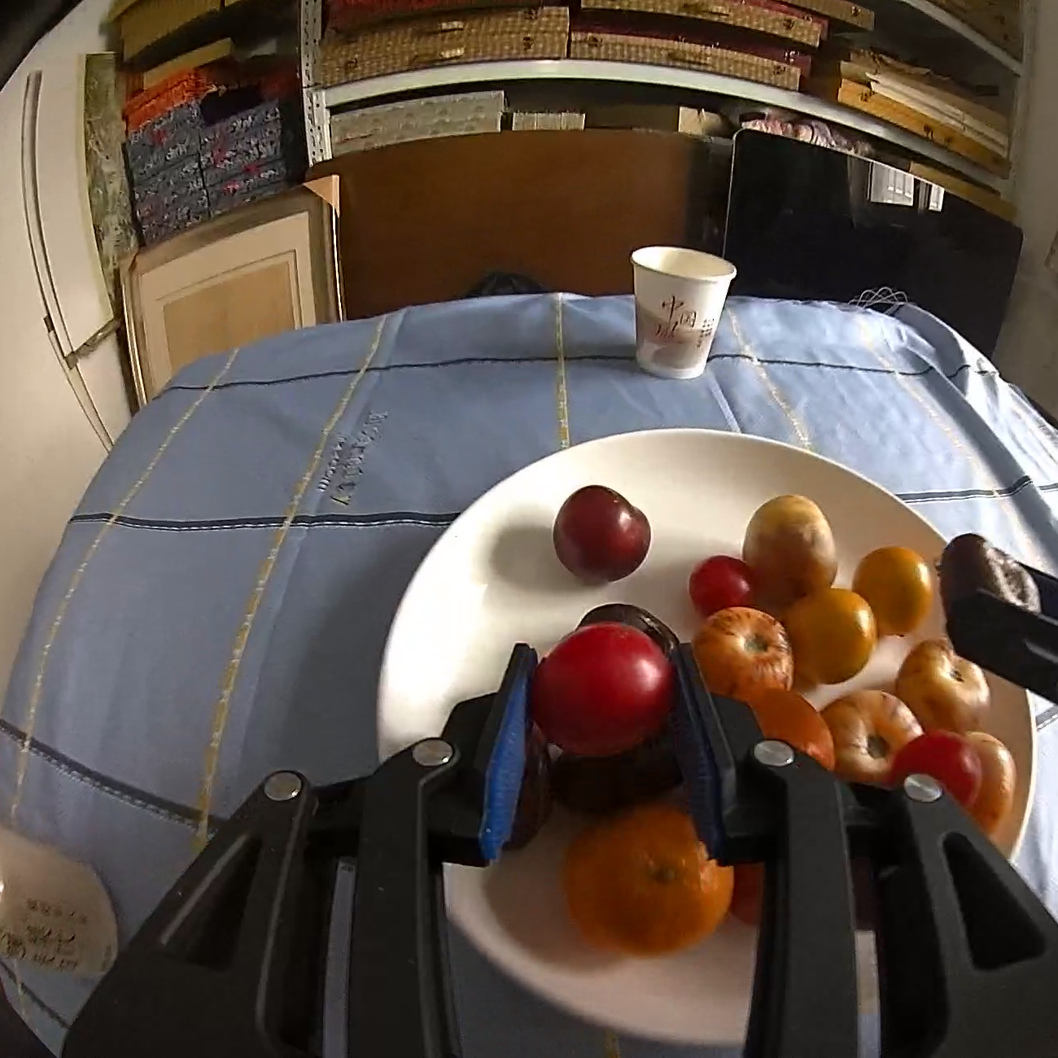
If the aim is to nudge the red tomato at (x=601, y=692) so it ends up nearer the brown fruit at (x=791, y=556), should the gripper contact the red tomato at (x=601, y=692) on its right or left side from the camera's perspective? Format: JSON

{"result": "left"}

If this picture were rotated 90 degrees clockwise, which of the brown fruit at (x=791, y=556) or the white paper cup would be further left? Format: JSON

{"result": "the brown fruit"}

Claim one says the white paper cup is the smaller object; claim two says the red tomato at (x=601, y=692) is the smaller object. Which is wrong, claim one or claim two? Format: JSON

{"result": "claim one"}

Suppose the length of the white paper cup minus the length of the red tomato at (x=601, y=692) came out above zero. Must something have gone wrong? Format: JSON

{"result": "no"}

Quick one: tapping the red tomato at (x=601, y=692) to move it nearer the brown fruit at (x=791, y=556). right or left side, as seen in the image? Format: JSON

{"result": "left"}

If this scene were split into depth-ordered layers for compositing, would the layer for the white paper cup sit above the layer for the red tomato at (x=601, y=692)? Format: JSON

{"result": "no"}

